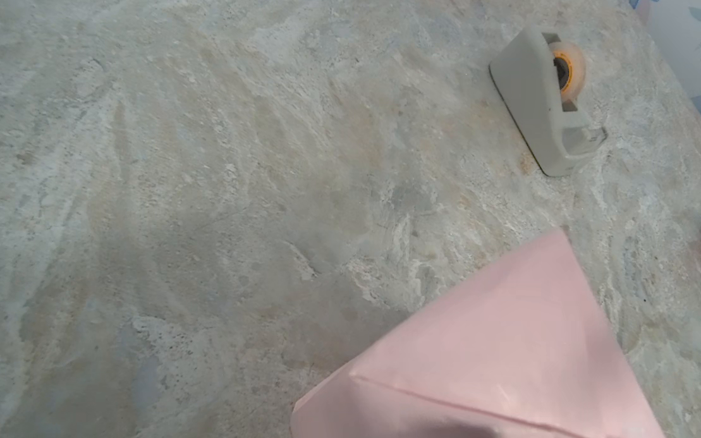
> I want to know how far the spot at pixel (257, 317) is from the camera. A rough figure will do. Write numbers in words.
nine inches
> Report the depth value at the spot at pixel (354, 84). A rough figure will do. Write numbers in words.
thirteen inches
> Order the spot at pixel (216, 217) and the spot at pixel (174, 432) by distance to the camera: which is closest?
the spot at pixel (174, 432)
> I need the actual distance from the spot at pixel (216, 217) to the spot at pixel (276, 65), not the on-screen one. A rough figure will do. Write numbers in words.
five inches
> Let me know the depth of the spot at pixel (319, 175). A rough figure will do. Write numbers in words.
eleven inches
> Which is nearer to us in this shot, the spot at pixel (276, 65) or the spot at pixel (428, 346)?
the spot at pixel (428, 346)
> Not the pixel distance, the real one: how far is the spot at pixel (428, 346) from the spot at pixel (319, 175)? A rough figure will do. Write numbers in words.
seven inches
